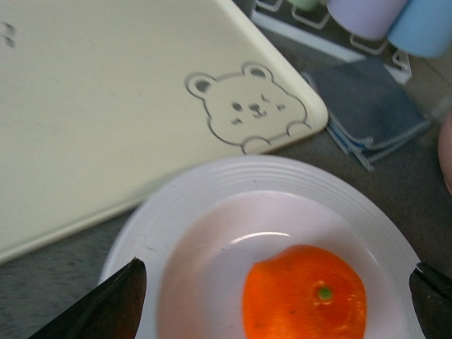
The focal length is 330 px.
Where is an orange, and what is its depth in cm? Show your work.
Position in the image: (304, 296)
Endpoints: (243, 312), (365, 312)
Apparent span = 365 − 243 = 122 px
Real span ≈ 6.6 cm
Distance = focal length × real span ÷ apparent span = 330 × 6.6 ÷ 122 = 17.9 cm
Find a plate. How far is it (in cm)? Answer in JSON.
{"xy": [228, 213], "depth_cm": 22.1}
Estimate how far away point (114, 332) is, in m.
0.082
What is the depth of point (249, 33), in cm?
38.1
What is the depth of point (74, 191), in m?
0.220
